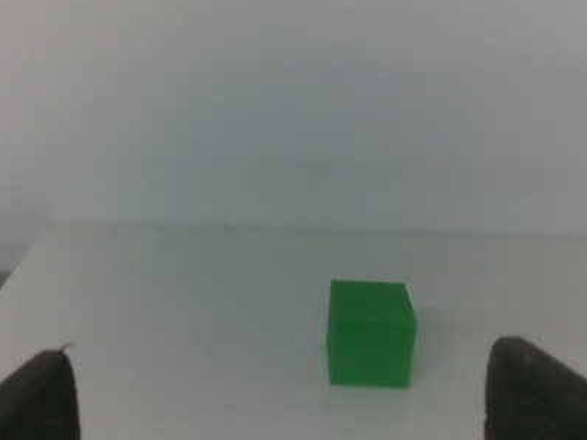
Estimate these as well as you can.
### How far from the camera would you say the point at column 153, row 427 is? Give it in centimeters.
Close to 39.2cm.

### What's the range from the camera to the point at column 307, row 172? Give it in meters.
Close to 0.632m.

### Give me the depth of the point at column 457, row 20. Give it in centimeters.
Looks like 57.7cm.

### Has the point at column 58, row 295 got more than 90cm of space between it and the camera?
nope

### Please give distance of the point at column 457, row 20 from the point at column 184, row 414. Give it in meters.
0.392m

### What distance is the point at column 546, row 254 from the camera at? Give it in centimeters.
61.7cm.

